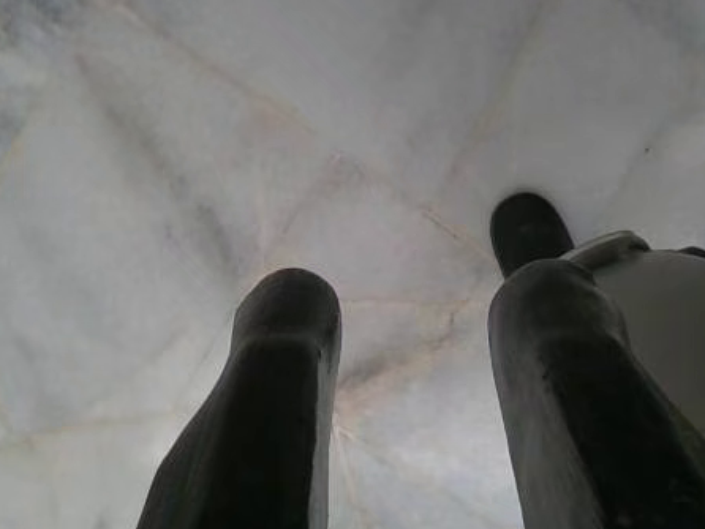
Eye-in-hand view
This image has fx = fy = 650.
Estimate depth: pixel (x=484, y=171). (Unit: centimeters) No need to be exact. 59 cm.
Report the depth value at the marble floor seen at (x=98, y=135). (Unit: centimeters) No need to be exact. Maybe 65 cm.
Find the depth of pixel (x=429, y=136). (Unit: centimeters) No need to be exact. Looks like 60 cm.
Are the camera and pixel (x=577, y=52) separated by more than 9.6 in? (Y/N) Y
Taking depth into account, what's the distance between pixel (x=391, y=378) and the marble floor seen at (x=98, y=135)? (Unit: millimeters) It's about 380 mm.
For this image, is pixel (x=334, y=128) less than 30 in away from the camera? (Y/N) Y
